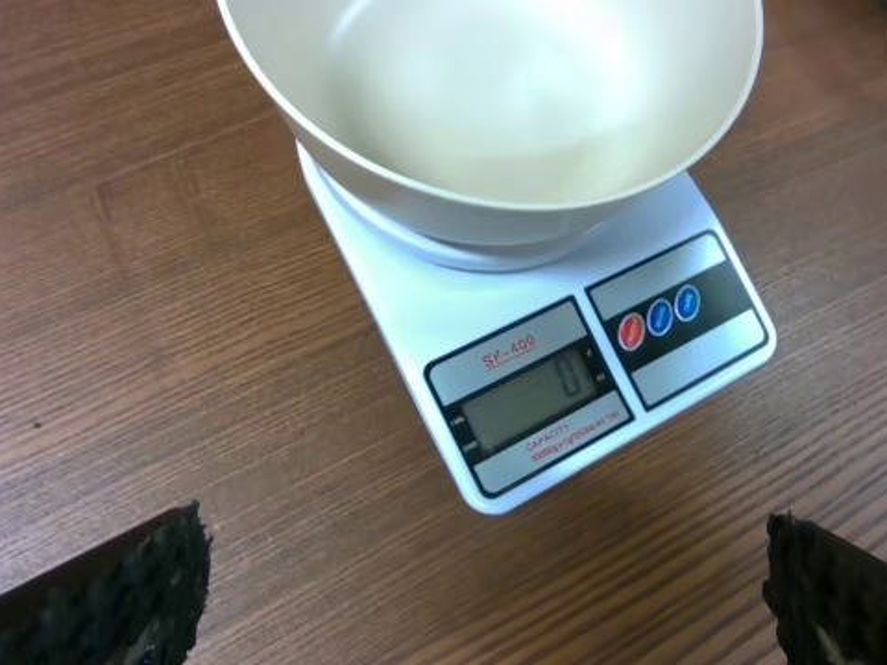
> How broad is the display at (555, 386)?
Around 0.8 inches across.
